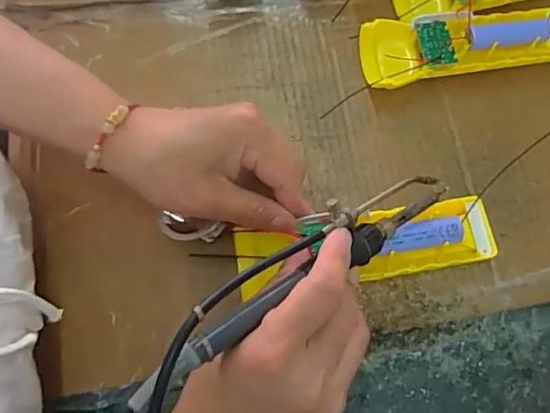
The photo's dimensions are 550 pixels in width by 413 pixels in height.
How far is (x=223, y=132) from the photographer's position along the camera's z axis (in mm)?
279

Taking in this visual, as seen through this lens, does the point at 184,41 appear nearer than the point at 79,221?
No

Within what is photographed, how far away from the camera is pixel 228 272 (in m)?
0.333

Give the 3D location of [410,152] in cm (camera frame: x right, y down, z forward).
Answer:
(9.6, -3.8, 35.4)

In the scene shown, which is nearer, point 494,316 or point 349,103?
point 494,316

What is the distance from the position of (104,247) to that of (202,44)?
0.523 feet

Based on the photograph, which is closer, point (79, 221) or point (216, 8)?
point (79, 221)

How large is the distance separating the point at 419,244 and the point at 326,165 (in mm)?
89

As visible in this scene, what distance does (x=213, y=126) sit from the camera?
280 millimetres

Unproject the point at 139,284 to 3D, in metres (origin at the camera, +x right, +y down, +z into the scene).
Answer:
(-0.081, 0.047, 0.334)

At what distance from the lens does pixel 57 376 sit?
12.59 inches

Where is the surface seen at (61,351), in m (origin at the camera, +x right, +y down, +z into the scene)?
(-0.121, 0.084, 0.325)

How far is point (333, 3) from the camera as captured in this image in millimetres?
392

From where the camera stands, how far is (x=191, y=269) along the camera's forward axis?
334mm

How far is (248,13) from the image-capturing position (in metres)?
0.389

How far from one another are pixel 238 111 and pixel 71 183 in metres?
0.134

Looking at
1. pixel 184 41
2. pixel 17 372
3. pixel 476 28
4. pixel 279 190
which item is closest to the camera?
pixel 17 372

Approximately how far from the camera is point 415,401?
1.007ft

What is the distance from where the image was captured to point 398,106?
0.366 metres

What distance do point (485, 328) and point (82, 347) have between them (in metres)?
0.243

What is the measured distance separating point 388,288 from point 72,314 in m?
0.192

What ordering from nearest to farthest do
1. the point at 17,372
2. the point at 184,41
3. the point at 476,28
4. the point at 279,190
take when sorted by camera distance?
the point at 17,372 → the point at 279,190 → the point at 476,28 → the point at 184,41

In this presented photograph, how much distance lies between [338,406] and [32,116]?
21.0cm
